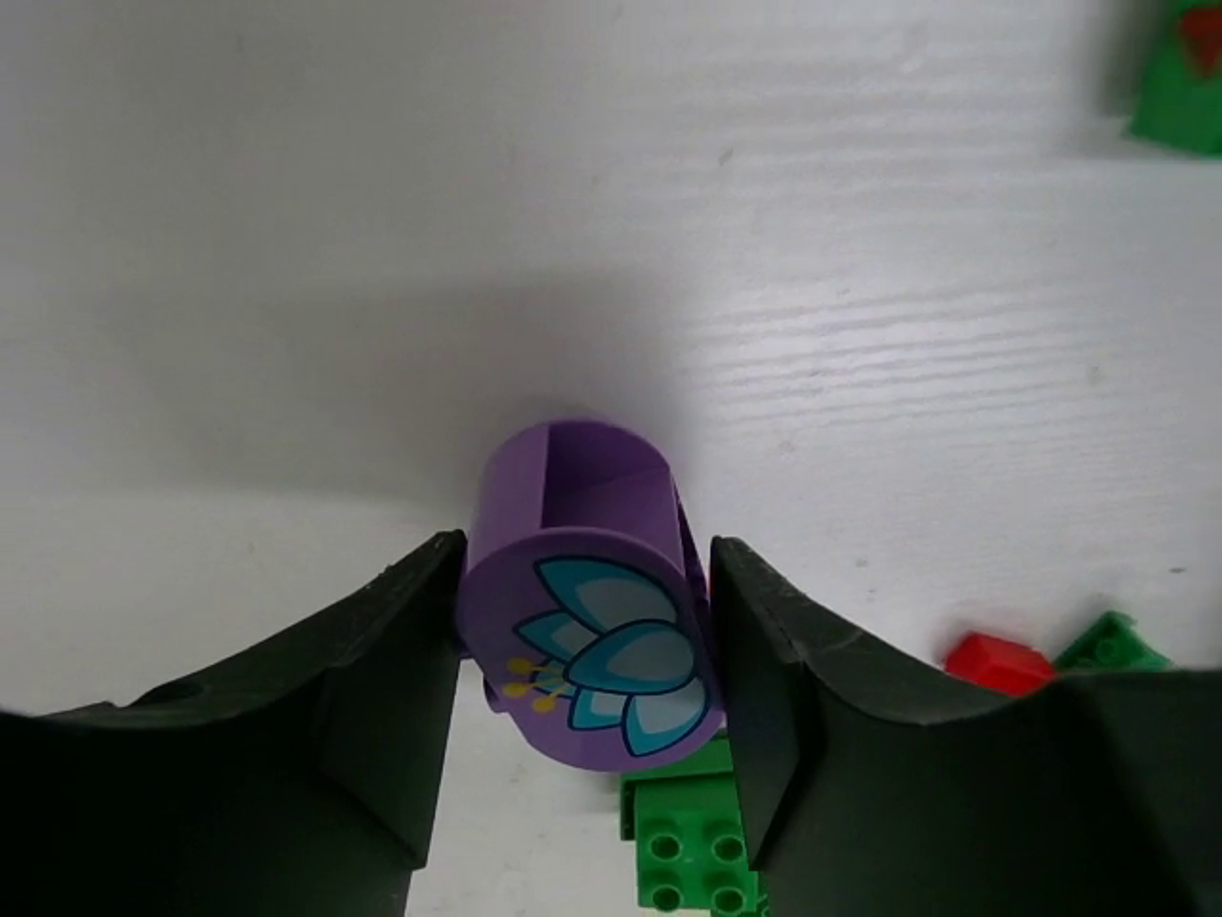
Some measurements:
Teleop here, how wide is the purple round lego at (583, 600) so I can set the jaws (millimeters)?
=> ~43 mm
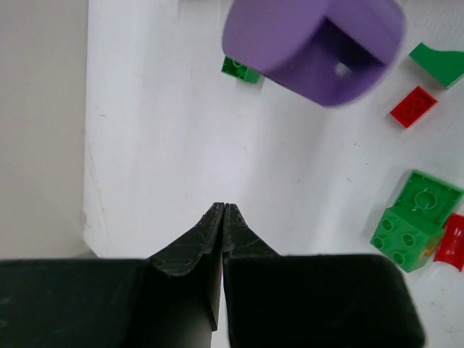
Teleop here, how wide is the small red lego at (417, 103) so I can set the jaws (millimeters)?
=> ~15 mm
